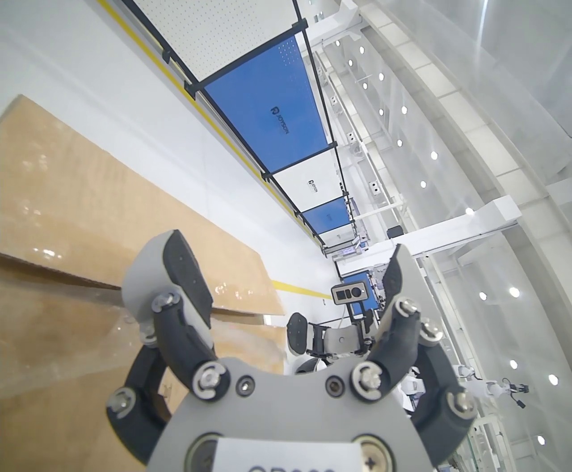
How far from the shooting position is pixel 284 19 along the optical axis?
5.250 ft

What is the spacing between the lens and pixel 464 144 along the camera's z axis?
18.197ft

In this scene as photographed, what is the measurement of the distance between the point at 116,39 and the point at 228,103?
103.2 cm

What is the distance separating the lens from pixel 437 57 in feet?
17.588

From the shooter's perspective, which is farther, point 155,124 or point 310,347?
point 155,124

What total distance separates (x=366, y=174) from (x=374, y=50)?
13.227 feet

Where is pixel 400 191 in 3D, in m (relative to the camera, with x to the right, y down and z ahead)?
(3.663, -1.507, 7.076)

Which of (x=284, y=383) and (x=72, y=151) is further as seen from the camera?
(x=72, y=151)

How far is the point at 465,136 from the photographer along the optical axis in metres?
5.235

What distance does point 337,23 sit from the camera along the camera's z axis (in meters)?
5.972

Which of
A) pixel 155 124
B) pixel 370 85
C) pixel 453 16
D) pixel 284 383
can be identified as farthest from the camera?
pixel 370 85

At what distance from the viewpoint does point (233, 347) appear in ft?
0.774

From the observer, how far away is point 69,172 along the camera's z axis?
12.9 cm

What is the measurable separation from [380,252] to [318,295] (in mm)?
3114

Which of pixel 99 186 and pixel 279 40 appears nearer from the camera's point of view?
pixel 99 186

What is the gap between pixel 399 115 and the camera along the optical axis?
676.3cm

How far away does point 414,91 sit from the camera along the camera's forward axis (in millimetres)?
6212

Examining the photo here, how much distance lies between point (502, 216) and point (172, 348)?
23.383ft

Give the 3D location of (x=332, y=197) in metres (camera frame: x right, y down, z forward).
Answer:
(0.796, -0.745, 4.100)

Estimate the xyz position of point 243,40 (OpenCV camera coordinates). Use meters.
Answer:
(-0.396, -1.614, 1.674)

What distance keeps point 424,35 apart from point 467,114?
254.9cm

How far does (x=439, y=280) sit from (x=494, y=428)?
4.745 m

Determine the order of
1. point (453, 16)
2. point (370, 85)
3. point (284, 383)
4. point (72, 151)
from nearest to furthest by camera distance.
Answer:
point (284, 383)
point (72, 151)
point (453, 16)
point (370, 85)
